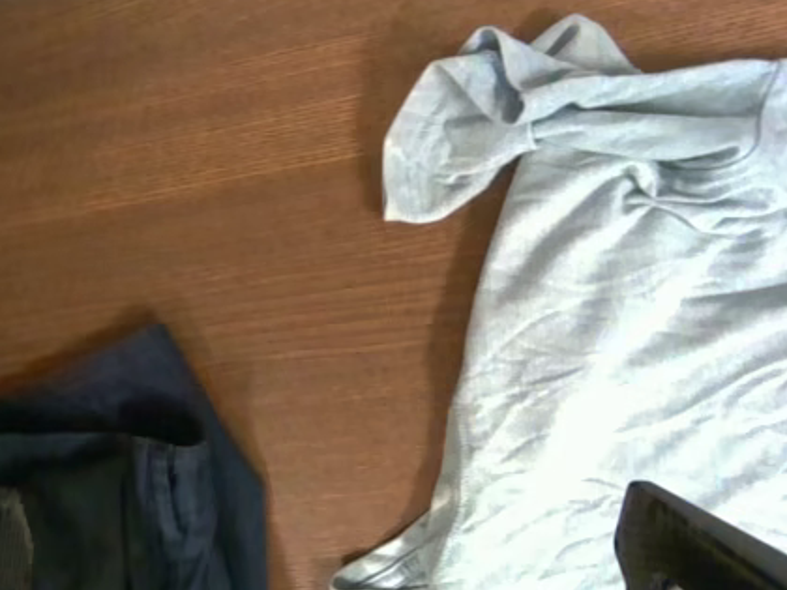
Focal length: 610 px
Question: If one arm comes in from the left edge of the photo and another from the right, which arm is nearer to the T-shirt at (694, 354), right or left?
Answer: right

Question: Of two statements, 'the T-shirt at (694, 354) is left of the centre' and 'the T-shirt at (694, 354) is right of the centre', which is false, the first or the second?
Answer: the first

